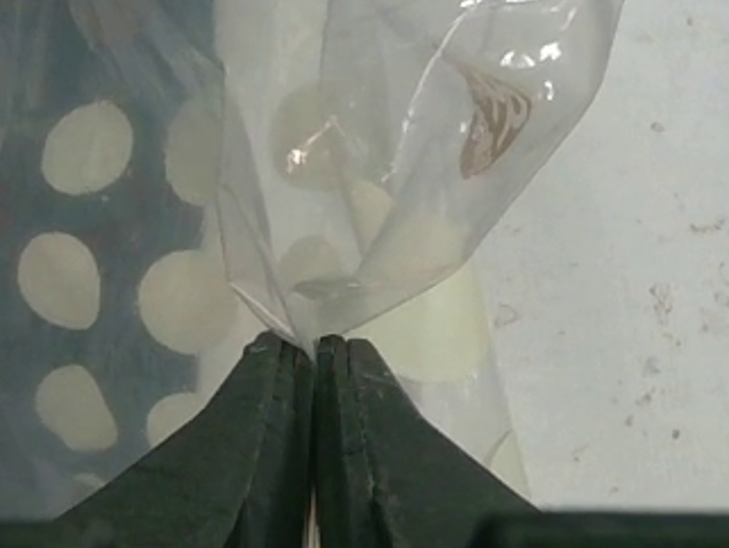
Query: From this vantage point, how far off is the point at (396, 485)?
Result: ~89 mm
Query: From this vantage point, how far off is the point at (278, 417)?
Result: ~109 mm
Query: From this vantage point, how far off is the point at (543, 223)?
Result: ~502 mm
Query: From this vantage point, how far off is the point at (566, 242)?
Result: ~499 mm
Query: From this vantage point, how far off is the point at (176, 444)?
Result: ~100 mm
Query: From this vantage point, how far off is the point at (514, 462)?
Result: ~441 mm
